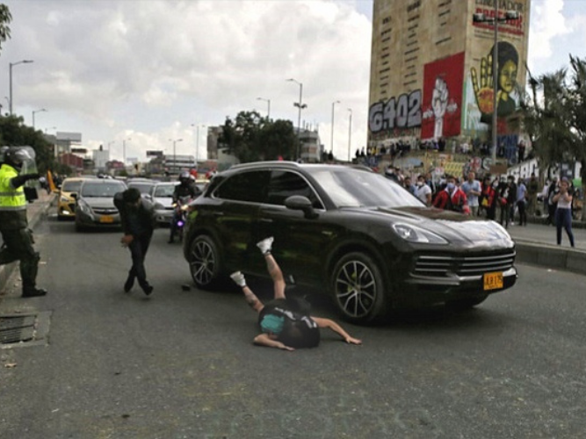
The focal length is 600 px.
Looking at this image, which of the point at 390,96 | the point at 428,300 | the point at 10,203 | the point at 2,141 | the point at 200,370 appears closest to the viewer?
the point at 200,370

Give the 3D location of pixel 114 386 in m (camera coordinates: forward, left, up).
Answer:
(4.19, 1.27, -1.19)

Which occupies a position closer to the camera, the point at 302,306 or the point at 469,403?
the point at 469,403

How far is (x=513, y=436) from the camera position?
3.54 metres

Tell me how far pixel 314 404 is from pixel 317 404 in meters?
0.02

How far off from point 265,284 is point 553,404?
4563 mm

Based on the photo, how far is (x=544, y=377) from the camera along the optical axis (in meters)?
4.60

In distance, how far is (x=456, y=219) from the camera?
20.3 ft

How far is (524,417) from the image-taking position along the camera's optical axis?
3817 mm

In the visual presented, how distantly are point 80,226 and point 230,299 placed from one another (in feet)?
34.1

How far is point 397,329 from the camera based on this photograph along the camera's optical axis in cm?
588

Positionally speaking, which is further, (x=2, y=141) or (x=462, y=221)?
(x=2, y=141)

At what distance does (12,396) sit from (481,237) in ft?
14.2

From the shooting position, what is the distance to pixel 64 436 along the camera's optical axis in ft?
11.2

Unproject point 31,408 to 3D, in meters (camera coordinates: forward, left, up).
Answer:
(3.80, 1.69, -1.23)

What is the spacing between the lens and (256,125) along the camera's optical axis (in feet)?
260

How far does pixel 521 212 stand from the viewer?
20.3 meters

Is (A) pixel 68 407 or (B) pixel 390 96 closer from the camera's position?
(A) pixel 68 407

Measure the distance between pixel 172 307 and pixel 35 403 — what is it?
116 inches

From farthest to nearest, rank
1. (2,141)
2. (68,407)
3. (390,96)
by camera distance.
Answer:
(390,96), (2,141), (68,407)

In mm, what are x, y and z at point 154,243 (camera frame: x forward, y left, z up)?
(13681, 3212, -560)

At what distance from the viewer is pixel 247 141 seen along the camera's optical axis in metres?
79.3

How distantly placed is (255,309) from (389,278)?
4.31 ft
